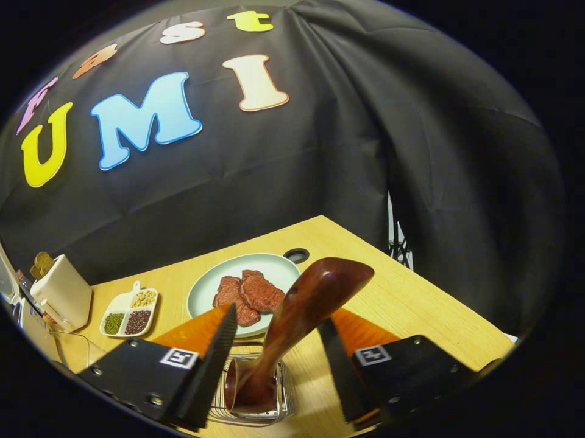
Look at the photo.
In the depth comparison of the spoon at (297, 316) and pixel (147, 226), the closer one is the spoon at (297, 316).
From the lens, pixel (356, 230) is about 686 millimeters away.
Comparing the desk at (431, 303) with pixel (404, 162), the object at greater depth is pixel (404, 162).
